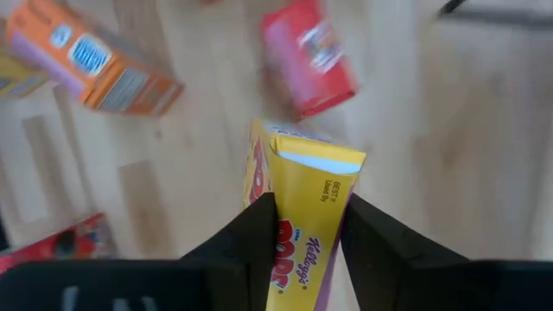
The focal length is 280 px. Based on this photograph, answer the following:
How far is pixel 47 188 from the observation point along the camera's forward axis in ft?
1.02

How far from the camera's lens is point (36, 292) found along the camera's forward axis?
0.115 ft

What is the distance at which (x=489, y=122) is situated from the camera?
0.30 m

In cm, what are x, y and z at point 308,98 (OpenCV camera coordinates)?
(2.0, -3.9, 18.7)

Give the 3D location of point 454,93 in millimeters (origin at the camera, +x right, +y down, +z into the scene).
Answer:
(192, -68, 301)

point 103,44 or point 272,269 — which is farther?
point 103,44

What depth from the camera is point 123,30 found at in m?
0.30

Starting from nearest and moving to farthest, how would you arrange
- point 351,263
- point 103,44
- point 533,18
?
point 351,263 → point 103,44 → point 533,18

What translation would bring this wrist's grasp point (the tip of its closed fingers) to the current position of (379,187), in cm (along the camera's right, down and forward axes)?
(10.3, 1.6, 20.2)

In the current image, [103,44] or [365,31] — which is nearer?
[103,44]

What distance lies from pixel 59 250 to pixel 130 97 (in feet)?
0.49

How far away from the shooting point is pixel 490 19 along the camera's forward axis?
0.957ft

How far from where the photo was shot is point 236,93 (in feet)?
0.99

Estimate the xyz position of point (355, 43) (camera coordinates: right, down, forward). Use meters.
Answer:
(0.083, -0.121, 0.297)

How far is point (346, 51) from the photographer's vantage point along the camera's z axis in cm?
29.8

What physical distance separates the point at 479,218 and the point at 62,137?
475 millimetres

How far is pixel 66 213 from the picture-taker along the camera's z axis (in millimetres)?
313

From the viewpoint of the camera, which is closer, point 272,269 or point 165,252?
point 272,269

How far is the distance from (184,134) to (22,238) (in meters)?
0.22

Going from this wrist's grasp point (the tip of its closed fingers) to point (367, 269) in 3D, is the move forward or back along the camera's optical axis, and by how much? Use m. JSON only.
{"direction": "back", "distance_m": 0.031}

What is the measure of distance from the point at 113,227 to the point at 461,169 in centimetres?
39.7

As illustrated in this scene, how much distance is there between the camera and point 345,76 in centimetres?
18.3

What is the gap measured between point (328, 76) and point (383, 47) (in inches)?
6.06

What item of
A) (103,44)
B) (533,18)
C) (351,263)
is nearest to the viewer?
(351,263)

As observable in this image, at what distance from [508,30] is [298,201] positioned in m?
0.35

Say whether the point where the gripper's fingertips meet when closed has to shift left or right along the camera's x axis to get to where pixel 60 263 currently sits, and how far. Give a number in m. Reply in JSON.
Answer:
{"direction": "left", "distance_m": 0.038}

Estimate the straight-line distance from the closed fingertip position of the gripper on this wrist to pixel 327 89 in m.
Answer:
0.10
